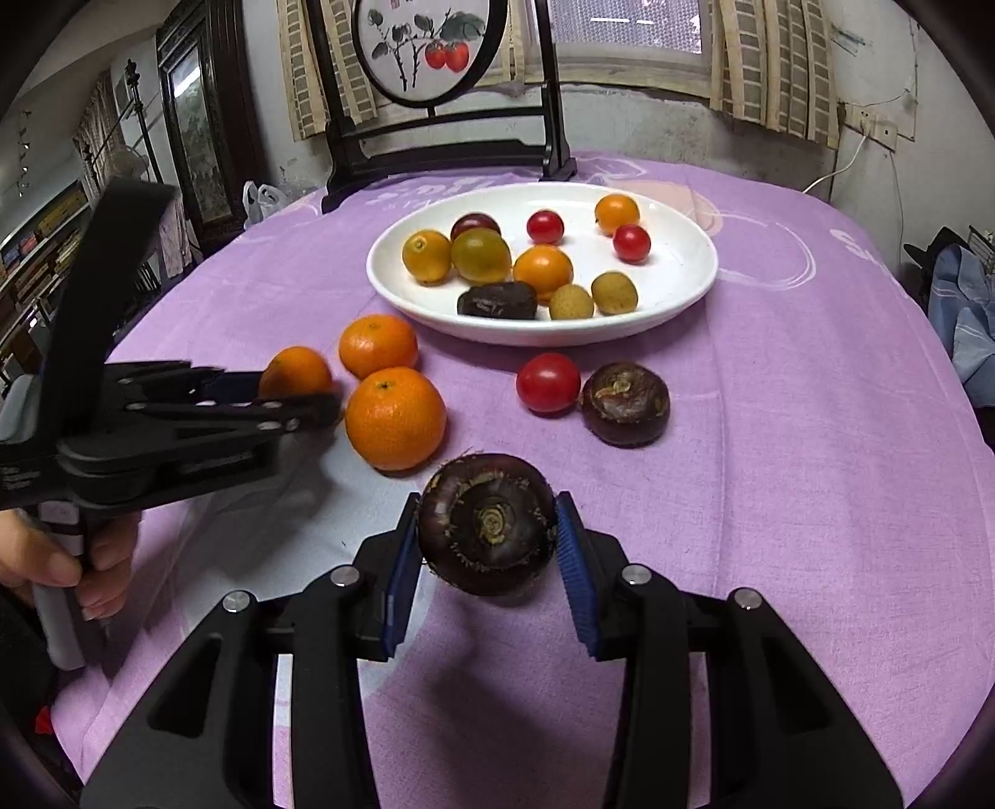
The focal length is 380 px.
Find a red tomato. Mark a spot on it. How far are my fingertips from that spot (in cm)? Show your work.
Where the fingertips would meet: pixel (496, 512), depth ≈ 12.9 cm
Red tomato: pixel (547, 383), depth ≈ 17.1 cm
Ahead = object depth − fingertip depth = 17.1 − 12.9 = 4.2 cm
Right of the fingertips ≈ 2.3 cm
Down from the fingertips ≈ -4.7 cm
Total distance = √(ahead² + right² + down²) = √(4.2² + 2.3² + (-4.7)²) = 6.7 cm
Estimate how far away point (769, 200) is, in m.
0.332
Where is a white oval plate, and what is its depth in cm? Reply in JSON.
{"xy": [678, 271], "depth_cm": 24.4}
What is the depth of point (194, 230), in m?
1.335
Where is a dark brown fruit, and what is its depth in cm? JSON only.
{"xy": [623, 400], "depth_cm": 15.9}
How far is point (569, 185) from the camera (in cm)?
32.7
